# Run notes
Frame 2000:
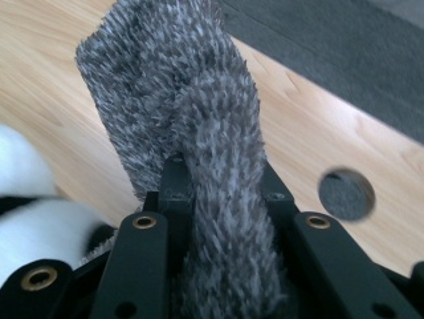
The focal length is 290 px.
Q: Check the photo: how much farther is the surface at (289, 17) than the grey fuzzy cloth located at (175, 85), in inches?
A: approximately 43.7 inches
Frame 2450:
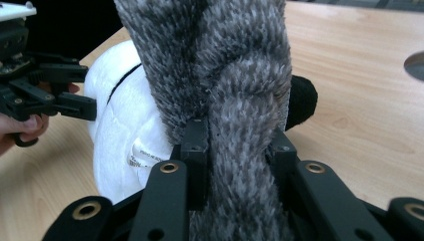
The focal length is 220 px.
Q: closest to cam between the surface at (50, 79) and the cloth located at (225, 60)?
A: the cloth located at (225, 60)
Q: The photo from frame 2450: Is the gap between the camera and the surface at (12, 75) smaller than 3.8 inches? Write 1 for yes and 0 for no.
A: 0
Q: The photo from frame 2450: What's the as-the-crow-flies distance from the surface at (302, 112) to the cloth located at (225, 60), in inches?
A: approximately 4.2 inches
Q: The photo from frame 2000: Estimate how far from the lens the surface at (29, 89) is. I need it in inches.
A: approximately 10.9 inches
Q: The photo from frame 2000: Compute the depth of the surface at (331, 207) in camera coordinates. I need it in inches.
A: approximately 10.1 inches
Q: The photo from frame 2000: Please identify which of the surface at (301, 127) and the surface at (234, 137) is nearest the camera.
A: the surface at (234, 137)
